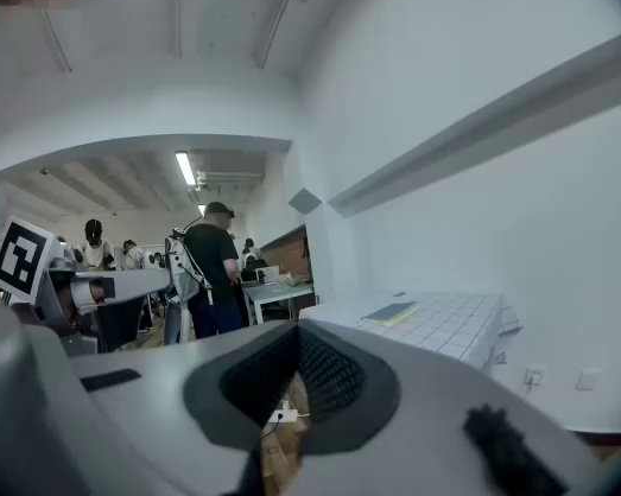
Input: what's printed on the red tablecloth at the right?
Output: The tablecloth is white, not red, and it has a grid of dark lines.
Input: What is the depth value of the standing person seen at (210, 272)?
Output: 1.23 m.
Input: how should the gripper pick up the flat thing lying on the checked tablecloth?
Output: Pinch it gently by an edge.
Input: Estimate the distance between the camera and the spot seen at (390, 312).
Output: 0.74 m.
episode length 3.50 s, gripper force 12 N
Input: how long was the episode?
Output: The episode was 3.50 s long.
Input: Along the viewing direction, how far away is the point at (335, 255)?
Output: 1.43 m.
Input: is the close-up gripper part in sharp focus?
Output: No, the gripper parts nearest the camera look soft and blurry.
